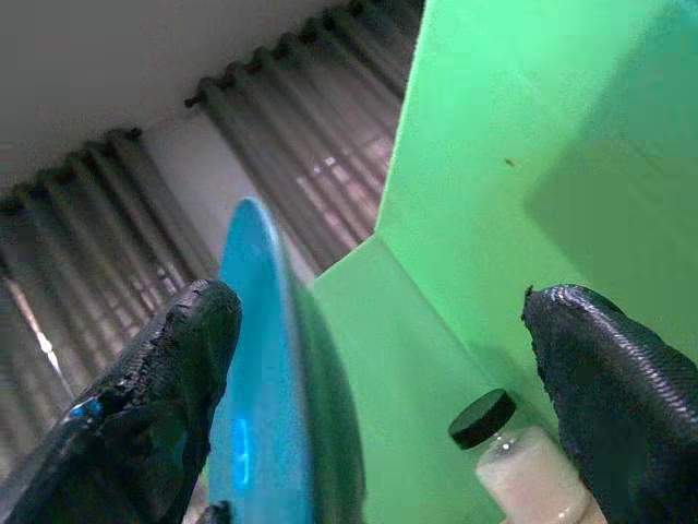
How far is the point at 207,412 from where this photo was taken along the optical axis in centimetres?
7.7

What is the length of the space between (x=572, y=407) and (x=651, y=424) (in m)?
0.022

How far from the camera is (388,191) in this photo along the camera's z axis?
57.2 centimetres

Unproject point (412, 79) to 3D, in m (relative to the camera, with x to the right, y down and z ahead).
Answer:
(0.055, -0.156, 0.382)

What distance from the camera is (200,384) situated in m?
0.075

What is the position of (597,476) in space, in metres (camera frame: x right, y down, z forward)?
(0.042, 0.037, 0.075)

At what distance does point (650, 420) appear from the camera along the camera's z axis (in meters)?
0.062

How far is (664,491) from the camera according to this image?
6.1 cm

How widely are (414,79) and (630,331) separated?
13.80 inches

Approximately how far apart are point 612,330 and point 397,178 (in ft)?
1.532

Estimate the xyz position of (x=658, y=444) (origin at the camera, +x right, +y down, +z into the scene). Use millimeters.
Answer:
(42, 25, 60)

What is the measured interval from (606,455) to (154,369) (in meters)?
0.074

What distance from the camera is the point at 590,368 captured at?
0.249ft

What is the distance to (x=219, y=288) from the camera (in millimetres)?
91

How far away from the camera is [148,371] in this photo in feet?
0.217

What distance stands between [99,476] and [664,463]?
0.075 metres

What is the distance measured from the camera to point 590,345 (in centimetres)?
7.6

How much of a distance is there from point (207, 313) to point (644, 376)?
0.072 m
